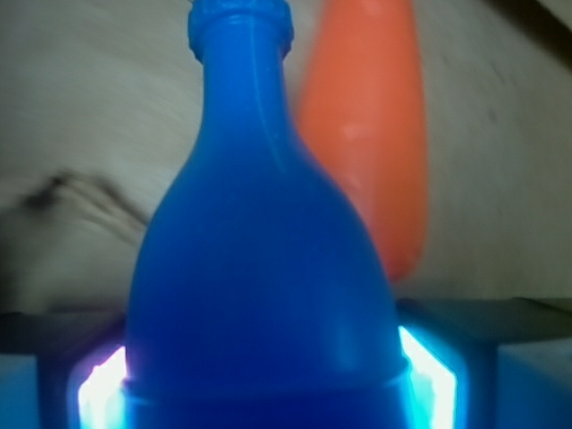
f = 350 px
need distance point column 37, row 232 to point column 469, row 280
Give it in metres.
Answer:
0.107
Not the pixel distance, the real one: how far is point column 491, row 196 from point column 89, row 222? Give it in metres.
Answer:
0.103
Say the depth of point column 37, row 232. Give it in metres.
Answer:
0.071
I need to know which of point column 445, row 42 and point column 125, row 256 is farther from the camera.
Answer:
point column 445, row 42
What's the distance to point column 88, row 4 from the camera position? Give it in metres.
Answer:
0.076
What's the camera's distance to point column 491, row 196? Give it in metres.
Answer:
0.098
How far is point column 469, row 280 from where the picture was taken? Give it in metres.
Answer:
0.095
